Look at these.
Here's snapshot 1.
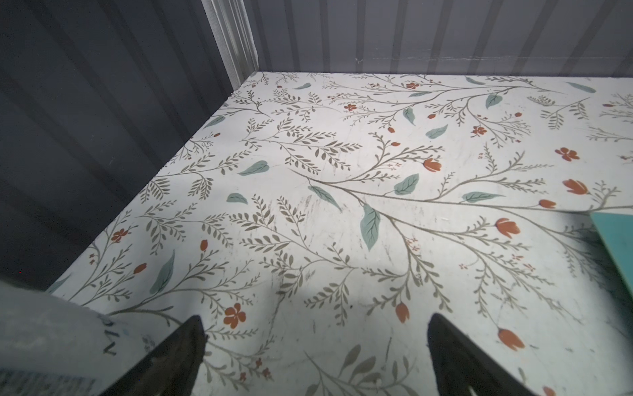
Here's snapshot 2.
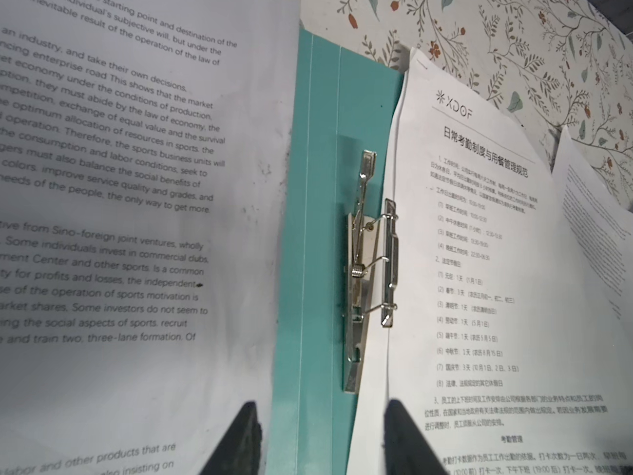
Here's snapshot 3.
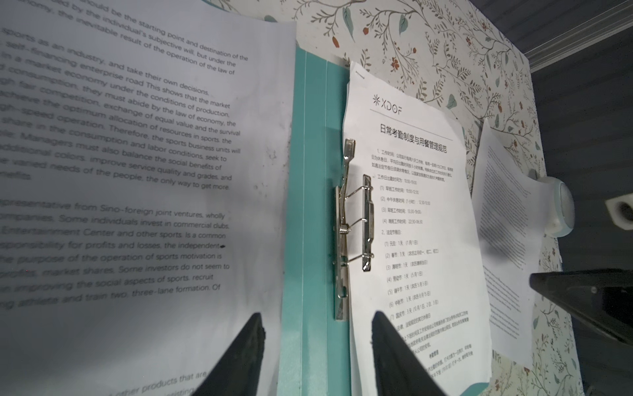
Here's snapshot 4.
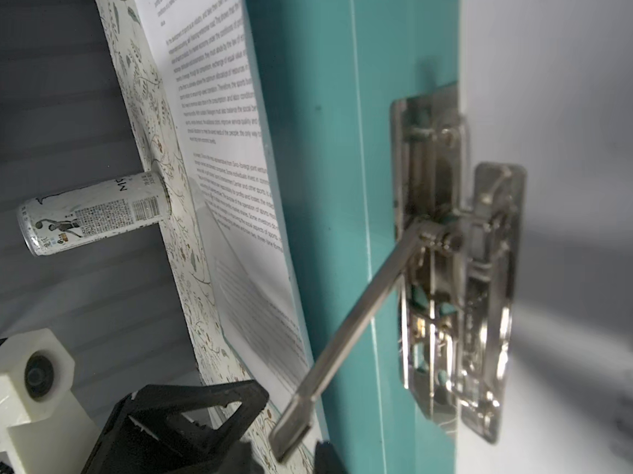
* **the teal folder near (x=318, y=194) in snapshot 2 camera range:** 196 millimetres
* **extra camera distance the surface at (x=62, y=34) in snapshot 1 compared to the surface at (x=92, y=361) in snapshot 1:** 104 millimetres
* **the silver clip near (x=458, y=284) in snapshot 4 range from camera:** 94 millimetres
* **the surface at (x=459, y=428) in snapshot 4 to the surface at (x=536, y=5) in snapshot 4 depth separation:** 42 millimetres
